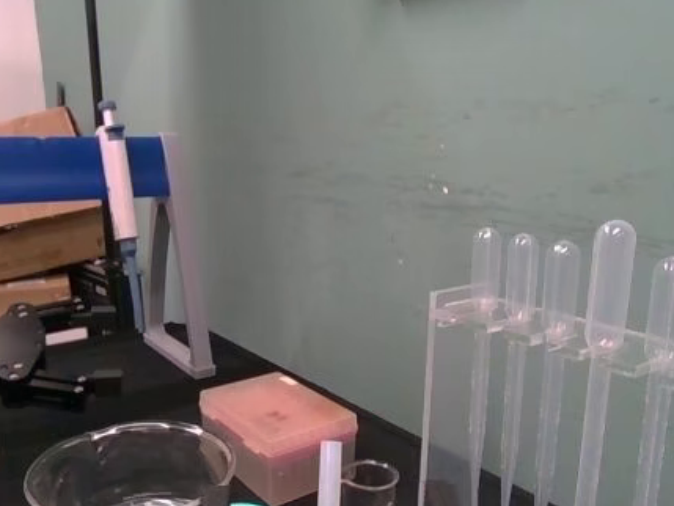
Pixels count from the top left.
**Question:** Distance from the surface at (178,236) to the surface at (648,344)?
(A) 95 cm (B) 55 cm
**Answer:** (B)

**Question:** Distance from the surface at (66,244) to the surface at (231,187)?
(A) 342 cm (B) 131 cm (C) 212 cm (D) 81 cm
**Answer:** (D)

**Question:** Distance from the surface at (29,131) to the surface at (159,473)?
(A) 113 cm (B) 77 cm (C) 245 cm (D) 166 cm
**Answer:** (D)

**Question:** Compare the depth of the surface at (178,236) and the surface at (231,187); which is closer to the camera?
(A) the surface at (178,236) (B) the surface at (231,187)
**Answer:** (A)

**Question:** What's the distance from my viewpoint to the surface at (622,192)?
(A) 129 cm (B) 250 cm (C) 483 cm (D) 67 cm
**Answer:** (D)

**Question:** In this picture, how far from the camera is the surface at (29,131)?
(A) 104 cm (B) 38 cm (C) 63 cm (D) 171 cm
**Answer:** (D)

